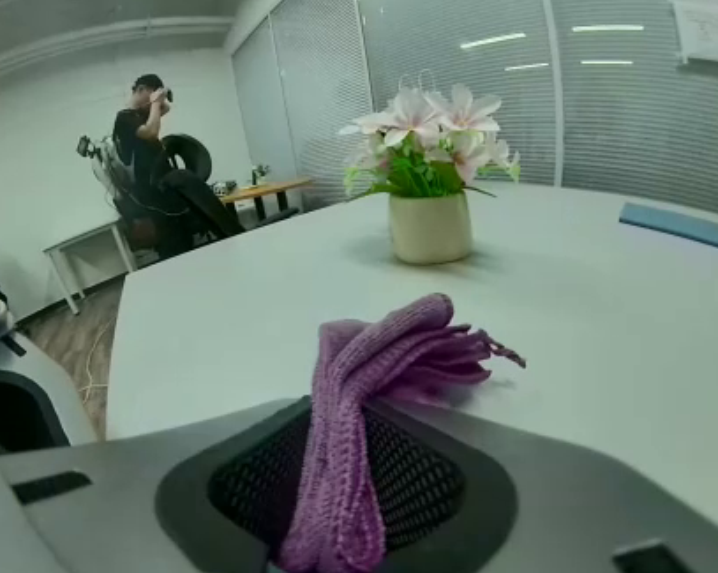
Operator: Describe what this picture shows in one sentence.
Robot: A gripper holds a purple knitted cloth over a white table with a potted plant of pale pink flowers, while a person in dark clothes stands in the background of the room.
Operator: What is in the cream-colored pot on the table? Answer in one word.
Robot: Flowers
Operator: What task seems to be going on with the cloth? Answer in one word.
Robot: Folding
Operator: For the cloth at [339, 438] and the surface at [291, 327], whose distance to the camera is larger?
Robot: The surface at [291, 327].
